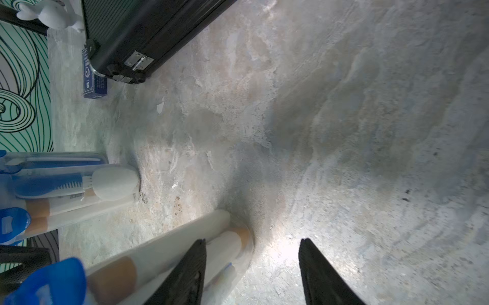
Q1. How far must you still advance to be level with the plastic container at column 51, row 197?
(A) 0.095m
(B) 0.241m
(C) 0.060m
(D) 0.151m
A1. A

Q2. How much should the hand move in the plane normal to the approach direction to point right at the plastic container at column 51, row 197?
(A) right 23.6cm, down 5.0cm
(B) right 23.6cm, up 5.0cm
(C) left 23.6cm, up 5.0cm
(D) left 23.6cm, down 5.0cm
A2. D

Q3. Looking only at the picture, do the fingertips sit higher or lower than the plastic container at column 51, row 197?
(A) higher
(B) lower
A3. B

